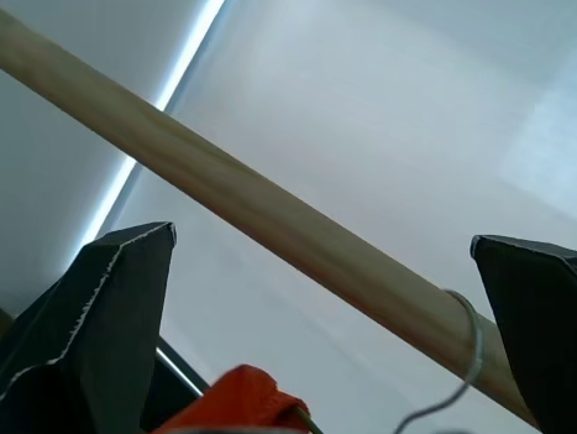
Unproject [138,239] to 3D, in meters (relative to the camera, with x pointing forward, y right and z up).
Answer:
(0.084, -0.026, -0.004)

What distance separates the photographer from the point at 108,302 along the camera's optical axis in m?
0.068

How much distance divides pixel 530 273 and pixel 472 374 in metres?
0.050

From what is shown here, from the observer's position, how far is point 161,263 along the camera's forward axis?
9.9 cm

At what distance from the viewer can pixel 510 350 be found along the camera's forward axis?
9.2 cm

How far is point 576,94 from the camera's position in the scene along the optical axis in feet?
2.853

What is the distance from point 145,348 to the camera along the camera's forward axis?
8.4 cm

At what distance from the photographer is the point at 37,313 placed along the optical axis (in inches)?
2.52

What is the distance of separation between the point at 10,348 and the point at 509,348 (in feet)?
0.274

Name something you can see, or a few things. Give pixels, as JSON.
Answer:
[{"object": "thin wire hanger", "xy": [475, 359]}]

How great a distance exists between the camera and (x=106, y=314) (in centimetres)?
6.8

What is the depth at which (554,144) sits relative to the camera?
0.880 metres

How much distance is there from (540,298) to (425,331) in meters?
0.064

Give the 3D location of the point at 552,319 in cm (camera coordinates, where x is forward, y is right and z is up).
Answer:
(7.7, 4.2, -1.6)
